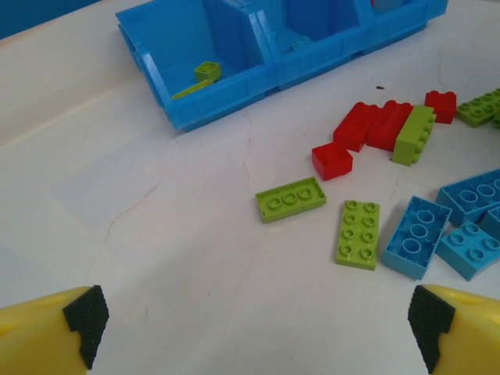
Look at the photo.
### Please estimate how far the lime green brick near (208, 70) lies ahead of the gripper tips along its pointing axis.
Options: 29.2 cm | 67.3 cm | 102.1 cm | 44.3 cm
44.3 cm

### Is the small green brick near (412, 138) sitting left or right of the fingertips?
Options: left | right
right

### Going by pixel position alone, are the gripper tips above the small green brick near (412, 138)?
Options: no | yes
no

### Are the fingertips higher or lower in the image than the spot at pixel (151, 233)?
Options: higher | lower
lower

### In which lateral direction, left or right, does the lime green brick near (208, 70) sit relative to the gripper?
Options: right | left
left

